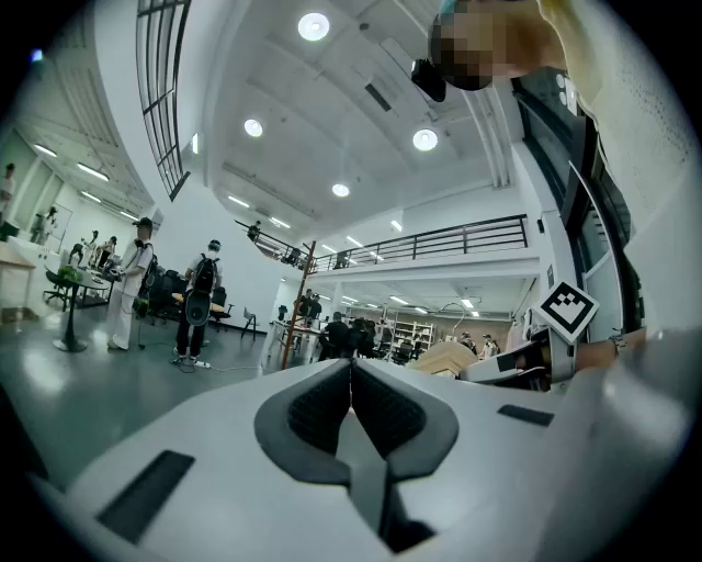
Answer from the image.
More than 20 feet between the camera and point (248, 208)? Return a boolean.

True

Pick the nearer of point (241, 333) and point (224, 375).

Point (224, 375)

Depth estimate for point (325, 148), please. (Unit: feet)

15.6 feet

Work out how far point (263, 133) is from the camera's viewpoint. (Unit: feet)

13.9 feet

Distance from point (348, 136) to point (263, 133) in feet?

9.8 feet

